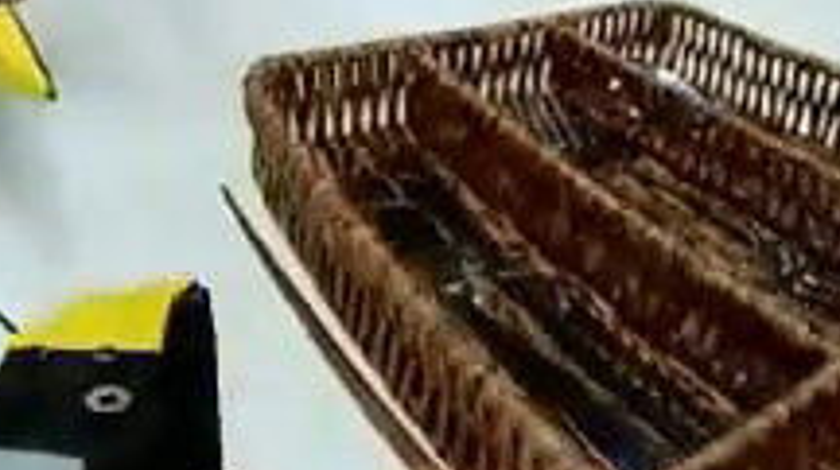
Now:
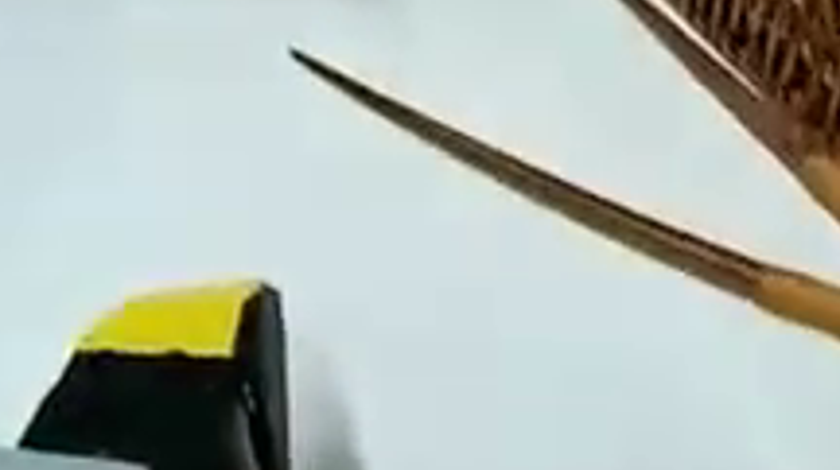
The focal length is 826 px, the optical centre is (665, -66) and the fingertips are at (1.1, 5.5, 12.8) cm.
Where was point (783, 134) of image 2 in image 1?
[403, 436]
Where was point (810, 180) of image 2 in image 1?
out of view
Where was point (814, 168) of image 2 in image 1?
out of view
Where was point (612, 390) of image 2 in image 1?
out of view
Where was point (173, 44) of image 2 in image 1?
out of view
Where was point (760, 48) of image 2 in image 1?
[384, 356]
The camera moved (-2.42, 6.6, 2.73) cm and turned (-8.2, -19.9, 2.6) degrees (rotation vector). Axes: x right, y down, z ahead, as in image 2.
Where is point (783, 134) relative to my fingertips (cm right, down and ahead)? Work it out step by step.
In image 1: (403, 436)
Lens distortion: too large to triangulate
Depth ≈ 19.7 cm
Right of the camera ≈ 2.9 cm
Down from the camera ≈ 4.9 cm
Offset = (right, down, depth) - fingertips = (2.9, 4.9, 19.7) - (1.1, 5.5, 12.8) = (1.8, -0.6, 6.9) cm
Between the fingers? no
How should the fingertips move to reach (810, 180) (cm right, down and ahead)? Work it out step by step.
In image 1: out of view, so can't triangulate
Depth ≈ 18.3 cm
Right of the camera ≈ 3.4 cm
Down from the camera ≈ 5.7 cm
Offset = (right, down, depth) - fingertips = (3.4, 5.7, 18.3) - (1.1, 5.5, 12.8) = (2.3, 0.2, 5.5) cm
Between the fingers? no
